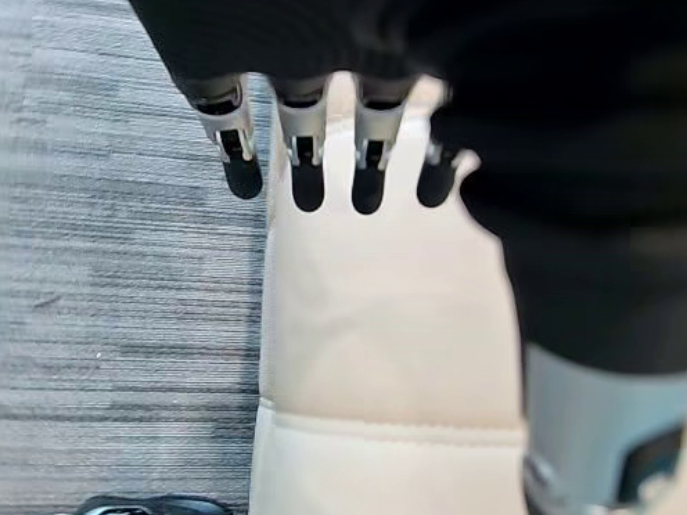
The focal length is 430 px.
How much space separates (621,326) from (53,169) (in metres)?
0.73

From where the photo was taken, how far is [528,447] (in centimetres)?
8.0

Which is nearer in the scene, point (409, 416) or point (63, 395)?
point (409, 416)

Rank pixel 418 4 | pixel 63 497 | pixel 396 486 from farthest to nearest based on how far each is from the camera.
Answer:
pixel 63 497 > pixel 396 486 > pixel 418 4

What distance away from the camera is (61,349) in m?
0.58

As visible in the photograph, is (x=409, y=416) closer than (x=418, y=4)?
No

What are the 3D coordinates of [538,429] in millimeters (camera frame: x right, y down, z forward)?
(36, 32, 76)

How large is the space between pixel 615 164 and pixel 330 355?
0.20 m

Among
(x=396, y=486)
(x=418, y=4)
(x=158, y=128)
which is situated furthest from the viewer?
(x=158, y=128)

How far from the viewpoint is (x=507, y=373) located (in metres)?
0.22

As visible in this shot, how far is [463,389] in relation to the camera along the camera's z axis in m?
0.22

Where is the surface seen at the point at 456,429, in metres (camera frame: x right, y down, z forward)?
(0.057, 0.087, 0.211)

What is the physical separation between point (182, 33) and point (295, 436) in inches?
8.01

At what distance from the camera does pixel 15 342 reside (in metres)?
0.57

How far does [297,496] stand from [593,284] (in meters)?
0.21

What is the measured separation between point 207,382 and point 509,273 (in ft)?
1.90

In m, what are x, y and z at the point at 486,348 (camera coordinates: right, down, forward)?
(0.075, 0.048, 0.221)

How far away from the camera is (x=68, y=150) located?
640mm

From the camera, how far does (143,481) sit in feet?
1.81

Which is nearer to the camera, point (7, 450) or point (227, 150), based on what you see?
point (227, 150)

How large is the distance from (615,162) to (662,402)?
40mm

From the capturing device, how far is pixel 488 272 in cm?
23.1

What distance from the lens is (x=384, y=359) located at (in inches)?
8.88
